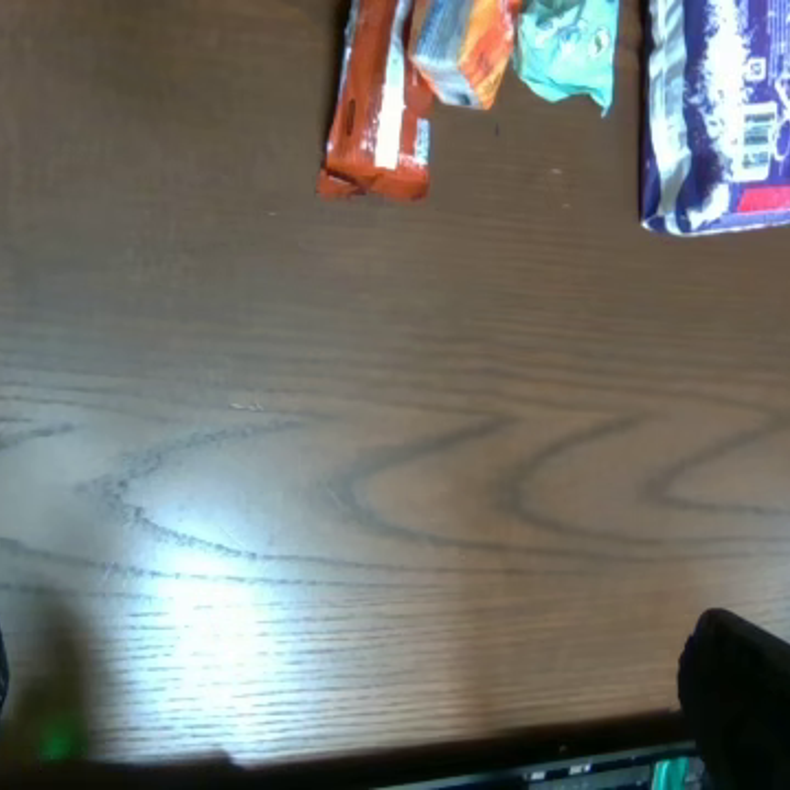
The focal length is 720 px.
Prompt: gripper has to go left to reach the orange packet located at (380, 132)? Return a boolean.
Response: False

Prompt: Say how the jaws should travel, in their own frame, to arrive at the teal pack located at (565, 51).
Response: Right 96 millimetres, up 72 millimetres, forward 263 millimetres

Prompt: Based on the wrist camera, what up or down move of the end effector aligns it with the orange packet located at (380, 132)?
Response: Up 39 millimetres

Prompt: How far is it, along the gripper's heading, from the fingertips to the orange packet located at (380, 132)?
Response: 255 millimetres

